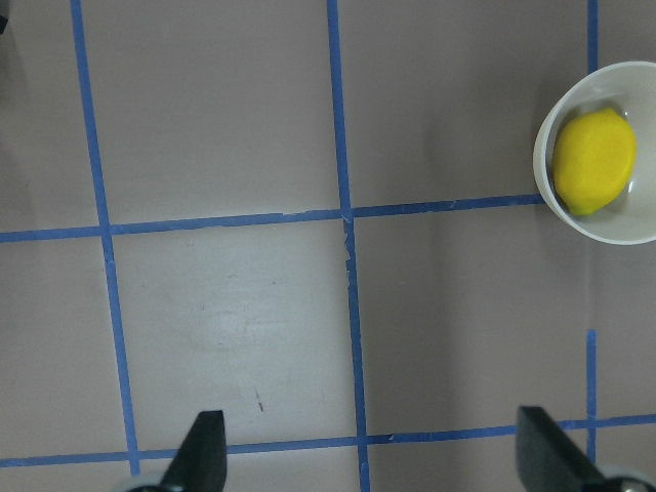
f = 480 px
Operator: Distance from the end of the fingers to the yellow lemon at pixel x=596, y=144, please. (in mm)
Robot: 356
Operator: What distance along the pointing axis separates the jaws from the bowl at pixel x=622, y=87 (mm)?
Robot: 282
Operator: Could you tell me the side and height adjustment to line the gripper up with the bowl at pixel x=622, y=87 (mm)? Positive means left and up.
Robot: -244, 169
